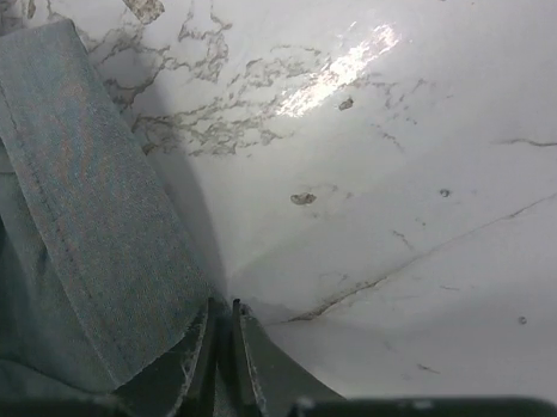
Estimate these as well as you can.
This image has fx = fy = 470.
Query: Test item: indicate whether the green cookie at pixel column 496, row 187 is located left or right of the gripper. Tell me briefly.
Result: There isn't a green cookie in this view.
